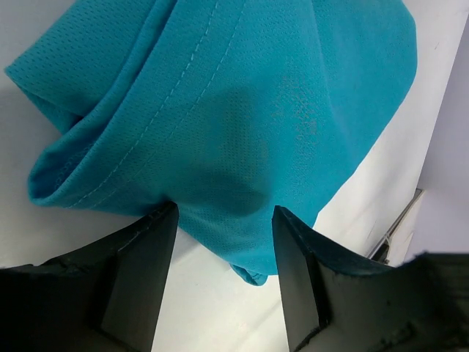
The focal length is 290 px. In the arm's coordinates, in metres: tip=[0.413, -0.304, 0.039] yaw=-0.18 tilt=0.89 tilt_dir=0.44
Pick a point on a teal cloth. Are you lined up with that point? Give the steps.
Teal cloth: at (231, 109)
Spot straight below the gripper: (216, 207)
Offset right in the image ~ 0.003 m
Offset up in the image ~ 0.052 m
Image right, in the arm's axes = (cos(yaw), sin(yaw)) = (cos(-0.18), sin(-0.18)) = (0.984, -0.179)
Image up, in the arm's axes = (-sin(yaw), cos(yaw)) = (0.179, 0.984)
Move = offset right * image right + offset up * image up = 0.003 * (0.984, -0.179) + 0.052 * (0.179, 0.984) = (0.012, 0.051) m
Goal = tip + move = (0.413, -0.304) + (0.012, 0.051) = (0.425, -0.253) m
Length of the move = sqrt(0.012**2 + 0.051**2) = 0.052 m
Lined up (within 0.02 m)? 0.052 >= 0.02, so no
